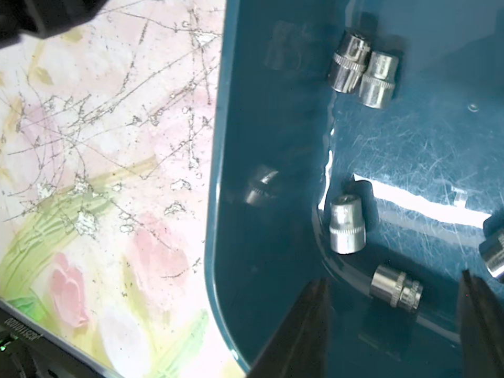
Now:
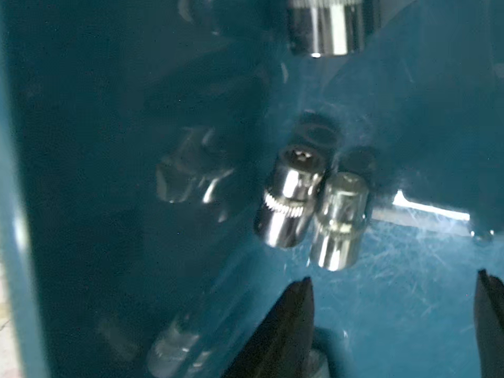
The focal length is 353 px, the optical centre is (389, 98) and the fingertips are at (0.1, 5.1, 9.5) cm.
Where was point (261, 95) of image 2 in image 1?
out of view
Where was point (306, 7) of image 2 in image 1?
out of view
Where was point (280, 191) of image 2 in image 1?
[344, 51]
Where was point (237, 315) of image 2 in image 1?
[303, 157]
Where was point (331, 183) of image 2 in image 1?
[376, 51]
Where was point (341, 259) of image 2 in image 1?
[380, 100]
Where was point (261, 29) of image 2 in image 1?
out of view
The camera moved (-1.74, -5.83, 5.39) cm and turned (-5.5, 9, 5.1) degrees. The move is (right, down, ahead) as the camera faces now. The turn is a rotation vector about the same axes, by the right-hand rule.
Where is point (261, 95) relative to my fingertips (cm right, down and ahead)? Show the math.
In image 1: out of view, so can't triangulate
Estimated depth ≈ 10.1 cm
Right of the camera = (x - centre x) * depth / focal length = (261 - 389) * 10.1 / 353 = -3.7 cm
Down from the camera = (y - centre y) * depth / focal length = (95 - 98) * 10.1 / 353 = -0.1 cm
Offset = (right, down, depth) - fingertips = (-3.7, -0.1, 10.1) - (0.1, 5.1, 9.5) = (-3.8, -5.2, 0.6) cm
Would closing now pinch that exact spot? no
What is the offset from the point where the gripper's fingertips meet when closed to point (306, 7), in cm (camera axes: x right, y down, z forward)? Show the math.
In image 1: out of view, so can't triangulate
Estimated depth ≈ 8.5 cm
Right of the camera ≈ -2.0 cm
Down from the camera ≈ -2.0 cm
Offset = (right, down, depth) - fingertips = (-2.0, -2.0, 8.5) - (0.1, 5.1, 9.5) = (-2.1, -7.1, -1.0) cm
Would closing now pinch that exact spot? no
